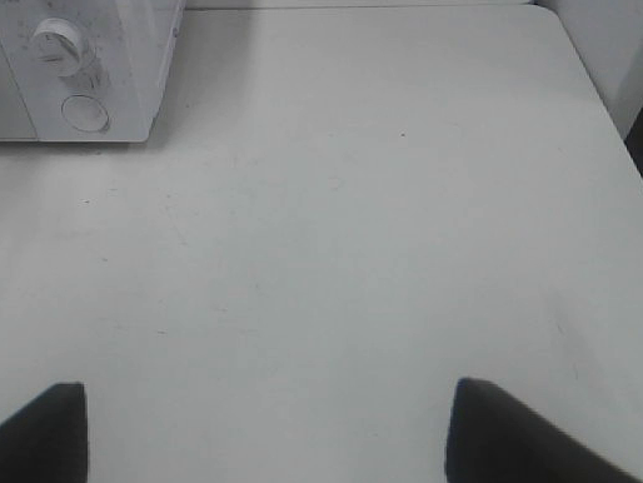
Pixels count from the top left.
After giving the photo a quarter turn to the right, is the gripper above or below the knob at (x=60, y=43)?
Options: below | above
below
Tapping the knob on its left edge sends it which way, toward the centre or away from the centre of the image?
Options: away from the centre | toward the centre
toward the centre
